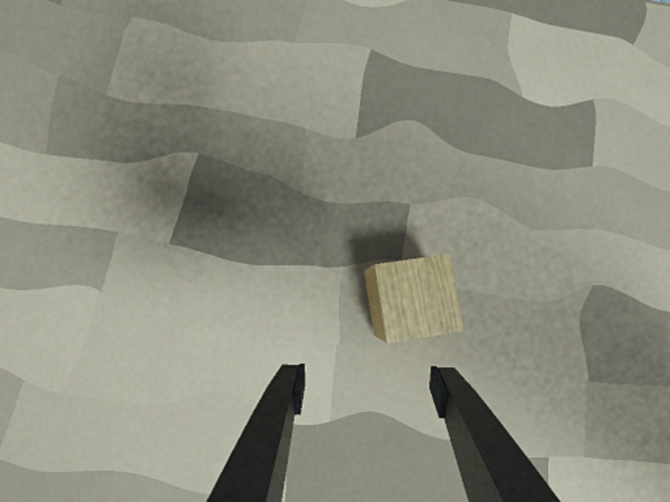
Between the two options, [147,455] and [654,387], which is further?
[654,387]

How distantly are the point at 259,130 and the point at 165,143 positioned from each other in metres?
0.077

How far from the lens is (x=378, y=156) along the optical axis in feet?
1.069

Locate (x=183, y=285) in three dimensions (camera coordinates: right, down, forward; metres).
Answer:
(-0.118, 0.027, 0.302)

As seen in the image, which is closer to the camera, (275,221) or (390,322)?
(390,322)

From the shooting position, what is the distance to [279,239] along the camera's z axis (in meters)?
0.311

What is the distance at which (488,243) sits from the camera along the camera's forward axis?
0.322m

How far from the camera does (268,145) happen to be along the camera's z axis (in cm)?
32.1

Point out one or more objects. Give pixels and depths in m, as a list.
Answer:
- cube [412, 298]: 0.259 m

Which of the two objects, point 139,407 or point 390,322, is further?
point 139,407

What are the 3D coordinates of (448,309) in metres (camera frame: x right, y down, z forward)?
(0.076, 0.039, 0.260)

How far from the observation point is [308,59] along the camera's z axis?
333 millimetres

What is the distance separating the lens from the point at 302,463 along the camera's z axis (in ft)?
0.955

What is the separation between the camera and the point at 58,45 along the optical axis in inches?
12.62

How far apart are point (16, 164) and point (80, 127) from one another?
0.185 ft

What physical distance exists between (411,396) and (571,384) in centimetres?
13.1

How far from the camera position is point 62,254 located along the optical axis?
0.299 meters

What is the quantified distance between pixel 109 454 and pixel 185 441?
0.055 metres
